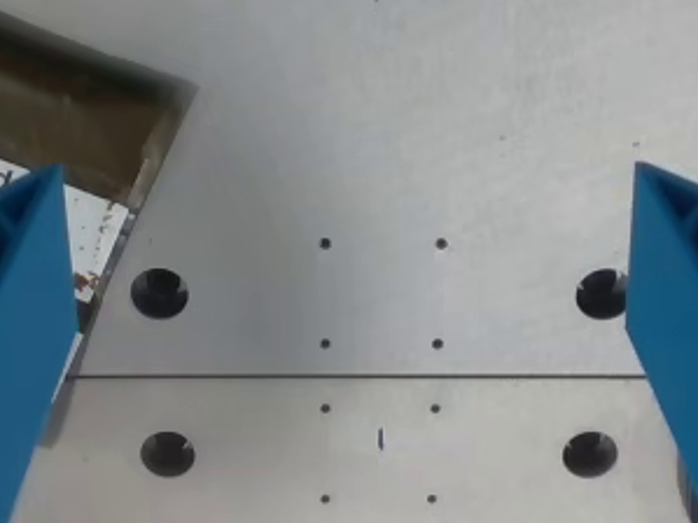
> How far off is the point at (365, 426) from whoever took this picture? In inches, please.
Roughly 18 inches
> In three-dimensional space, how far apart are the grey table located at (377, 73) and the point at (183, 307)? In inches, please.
Roughly 4 inches
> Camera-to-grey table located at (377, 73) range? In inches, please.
Roughly 16 inches
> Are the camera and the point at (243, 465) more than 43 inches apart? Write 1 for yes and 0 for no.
0
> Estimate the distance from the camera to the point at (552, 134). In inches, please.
Roughly 17 inches
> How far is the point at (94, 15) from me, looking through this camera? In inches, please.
Roughly 16 inches
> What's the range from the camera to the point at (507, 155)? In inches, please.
Roughly 17 inches
